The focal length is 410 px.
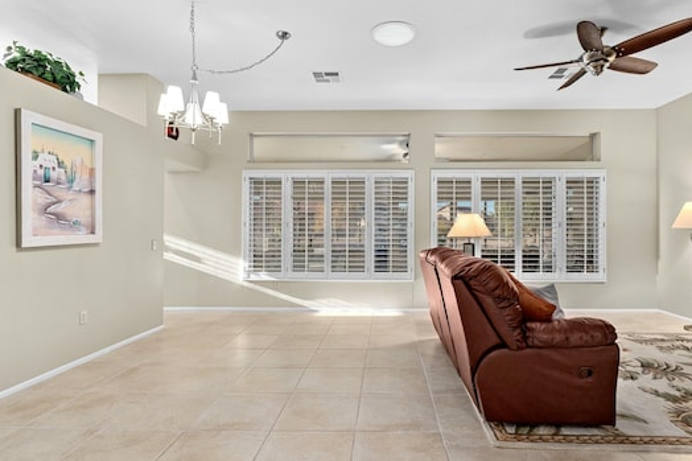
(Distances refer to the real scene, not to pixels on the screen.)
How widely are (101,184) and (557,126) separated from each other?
5.66 meters

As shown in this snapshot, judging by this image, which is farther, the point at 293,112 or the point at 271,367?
the point at 293,112

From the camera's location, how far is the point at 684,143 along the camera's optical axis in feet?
16.3

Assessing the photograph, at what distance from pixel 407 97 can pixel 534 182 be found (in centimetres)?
216

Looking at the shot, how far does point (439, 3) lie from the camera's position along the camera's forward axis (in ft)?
10.1

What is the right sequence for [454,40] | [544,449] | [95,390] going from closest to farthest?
[544,449] < [95,390] < [454,40]

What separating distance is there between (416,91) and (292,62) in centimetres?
162

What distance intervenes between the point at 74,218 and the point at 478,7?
373 centimetres

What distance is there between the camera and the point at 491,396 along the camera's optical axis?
234 cm

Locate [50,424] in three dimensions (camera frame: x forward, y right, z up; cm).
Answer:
(258, -175, -116)

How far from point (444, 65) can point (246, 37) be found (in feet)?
6.52

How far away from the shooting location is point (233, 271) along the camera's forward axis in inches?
236

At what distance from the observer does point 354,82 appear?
15.7 ft

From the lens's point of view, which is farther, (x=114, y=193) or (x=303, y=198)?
(x=303, y=198)

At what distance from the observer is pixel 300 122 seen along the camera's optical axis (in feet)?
19.6

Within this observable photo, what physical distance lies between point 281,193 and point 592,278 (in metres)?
4.51

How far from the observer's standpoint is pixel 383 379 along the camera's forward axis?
127 inches

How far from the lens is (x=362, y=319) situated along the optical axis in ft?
17.8

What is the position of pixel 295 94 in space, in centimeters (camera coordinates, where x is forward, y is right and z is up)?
(526, -64, 173)

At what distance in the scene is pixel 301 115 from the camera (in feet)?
19.6

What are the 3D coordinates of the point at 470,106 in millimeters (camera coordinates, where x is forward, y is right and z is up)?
(5603, 1737, 1722)

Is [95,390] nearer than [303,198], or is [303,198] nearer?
[95,390]

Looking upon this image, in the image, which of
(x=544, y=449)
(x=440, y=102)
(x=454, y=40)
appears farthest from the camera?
(x=440, y=102)
